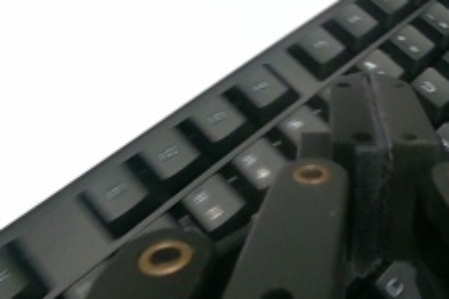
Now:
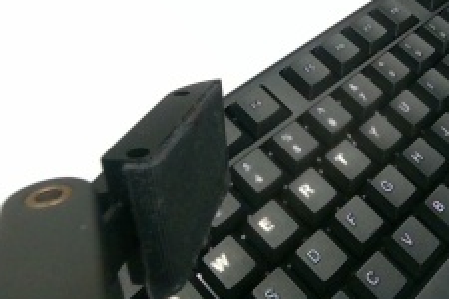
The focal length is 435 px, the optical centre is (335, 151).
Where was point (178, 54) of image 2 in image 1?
[174, 32]
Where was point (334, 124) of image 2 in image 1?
hidden
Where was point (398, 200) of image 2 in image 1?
hidden
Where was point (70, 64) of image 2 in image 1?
[54, 45]
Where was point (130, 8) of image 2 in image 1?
out of view
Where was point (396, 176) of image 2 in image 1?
hidden
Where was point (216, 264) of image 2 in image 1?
hidden
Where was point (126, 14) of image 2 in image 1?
out of view
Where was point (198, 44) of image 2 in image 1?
[196, 20]
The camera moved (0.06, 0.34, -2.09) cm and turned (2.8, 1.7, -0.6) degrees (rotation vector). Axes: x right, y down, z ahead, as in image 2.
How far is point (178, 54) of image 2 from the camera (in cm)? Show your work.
Match in image 1: (174, 32)
Lens distortion: small
With the camera's turn undone = (174, 32) rotated by (-2.8, -1.7, 0.6) degrees = (162, 52)
Shift in x = 162 - 178 = -16 px
Pixels from centre = 162 - 335 = -173 px
Depth = (focal length * move right - pixels from centre * move ahead) / shift = (435 * 0.06 - (-173) * (-2.09)) / (-16) = (26.1 - 361.57) / (-16) = -335.47 / (-16) = 21.0 cm
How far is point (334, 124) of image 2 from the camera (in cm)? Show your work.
Match in image 1: hidden, so can't triangulate
Depth by eye ~ 17.0 cm
